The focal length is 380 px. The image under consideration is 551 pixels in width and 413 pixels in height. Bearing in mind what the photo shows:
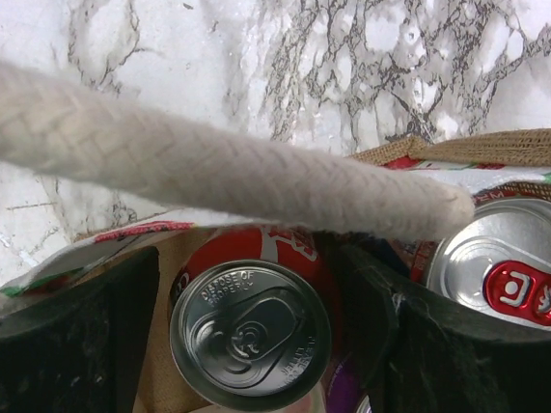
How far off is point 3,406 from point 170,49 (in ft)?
0.69

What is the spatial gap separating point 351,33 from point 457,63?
0.07 meters

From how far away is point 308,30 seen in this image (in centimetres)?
22.8

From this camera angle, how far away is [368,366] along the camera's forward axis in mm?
111

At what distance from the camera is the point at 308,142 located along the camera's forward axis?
235mm

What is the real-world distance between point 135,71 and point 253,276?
0.17m

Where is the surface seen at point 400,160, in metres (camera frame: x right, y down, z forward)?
(0.074, -0.027, 0.226)

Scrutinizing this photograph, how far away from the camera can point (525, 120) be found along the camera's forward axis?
23.7 centimetres

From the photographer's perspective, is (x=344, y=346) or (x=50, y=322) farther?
(x=344, y=346)

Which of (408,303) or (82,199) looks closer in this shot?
(408,303)

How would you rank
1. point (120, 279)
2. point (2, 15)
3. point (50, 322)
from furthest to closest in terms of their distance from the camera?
point (2, 15)
point (120, 279)
point (50, 322)

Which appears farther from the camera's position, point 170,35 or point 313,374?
point 170,35

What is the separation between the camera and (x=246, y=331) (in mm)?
115

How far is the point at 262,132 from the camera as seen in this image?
0.766 ft

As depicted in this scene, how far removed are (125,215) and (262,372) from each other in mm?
157

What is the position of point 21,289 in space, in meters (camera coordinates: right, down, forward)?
(-0.063, 0.021, 0.092)

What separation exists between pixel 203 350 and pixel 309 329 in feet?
0.11

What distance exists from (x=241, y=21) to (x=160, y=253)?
0.15 metres

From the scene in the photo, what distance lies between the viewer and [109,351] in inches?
3.88

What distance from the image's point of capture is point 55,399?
72 millimetres

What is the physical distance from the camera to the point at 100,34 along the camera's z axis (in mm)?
225

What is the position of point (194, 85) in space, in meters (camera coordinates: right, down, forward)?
(-0.049, -0.074, 0.229)

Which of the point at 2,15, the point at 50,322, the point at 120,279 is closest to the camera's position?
the point at 50,322
